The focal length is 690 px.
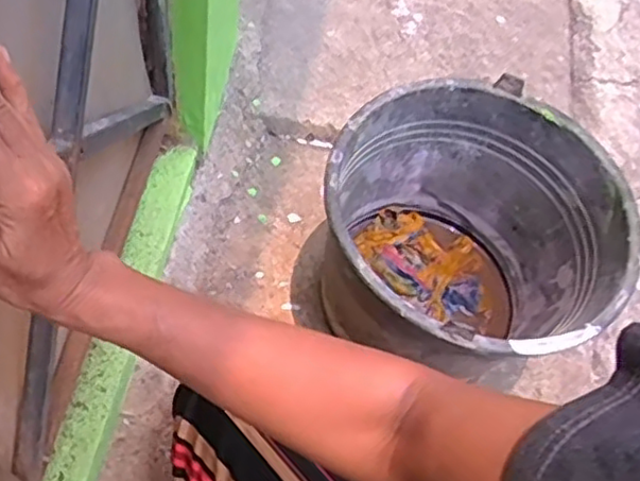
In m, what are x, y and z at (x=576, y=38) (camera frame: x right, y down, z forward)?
(0.438, -0.348, 1.238)

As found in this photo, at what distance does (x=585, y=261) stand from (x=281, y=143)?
0.444 metres

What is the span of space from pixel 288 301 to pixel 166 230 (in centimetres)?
17.9

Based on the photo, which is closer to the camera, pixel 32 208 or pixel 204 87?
pixel 32 208

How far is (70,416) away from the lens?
0.701m

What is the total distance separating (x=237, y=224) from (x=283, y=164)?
128mm

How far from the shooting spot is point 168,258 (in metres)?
0.868

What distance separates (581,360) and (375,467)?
0.607 metres

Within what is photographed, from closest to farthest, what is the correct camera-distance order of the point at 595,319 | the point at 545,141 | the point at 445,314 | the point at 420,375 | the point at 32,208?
1. the point at 32,208
2. the point at 420,375
3. the point at 595,319
4. the point at 545,141
5. the point at 445,314

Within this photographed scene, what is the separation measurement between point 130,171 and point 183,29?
170mm

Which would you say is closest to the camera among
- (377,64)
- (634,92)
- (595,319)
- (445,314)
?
(595,319)

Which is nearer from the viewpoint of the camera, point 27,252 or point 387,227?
point 27,252

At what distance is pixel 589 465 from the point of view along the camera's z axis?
10.70 inches

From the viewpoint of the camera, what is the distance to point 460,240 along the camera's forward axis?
939 mm

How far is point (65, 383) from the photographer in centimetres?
63.4

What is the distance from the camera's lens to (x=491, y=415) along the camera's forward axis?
0.340 m

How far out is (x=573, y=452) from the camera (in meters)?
0.280

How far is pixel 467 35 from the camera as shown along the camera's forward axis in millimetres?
1171

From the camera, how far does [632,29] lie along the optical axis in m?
1.326

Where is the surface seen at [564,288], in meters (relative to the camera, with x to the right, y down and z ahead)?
(0.264, 0.052, 0.791)

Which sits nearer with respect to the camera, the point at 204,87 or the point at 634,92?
the point at 204,87

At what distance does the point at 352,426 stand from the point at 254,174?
626 millimetres

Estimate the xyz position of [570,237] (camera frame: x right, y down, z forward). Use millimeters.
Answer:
(279, -4, 815)
